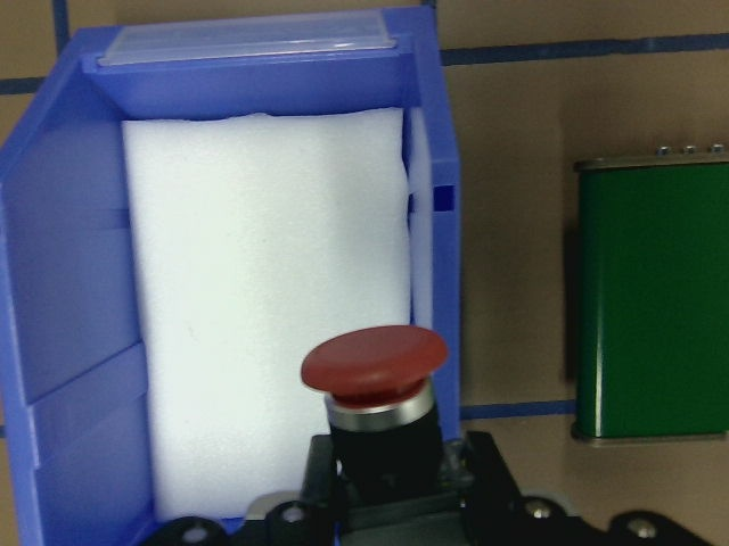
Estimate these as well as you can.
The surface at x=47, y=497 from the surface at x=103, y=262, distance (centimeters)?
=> Somewhere around 12.4cm.
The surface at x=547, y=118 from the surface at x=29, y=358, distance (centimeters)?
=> Somewhere around 32.4cm.
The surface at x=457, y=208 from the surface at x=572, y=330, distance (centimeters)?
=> Somewhere around 19.2cm.
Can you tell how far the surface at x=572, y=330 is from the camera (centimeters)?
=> The depth is 36.1cm.
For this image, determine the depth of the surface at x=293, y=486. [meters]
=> Around 0.344m.
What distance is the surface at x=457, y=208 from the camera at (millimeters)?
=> Approximately 214mm.
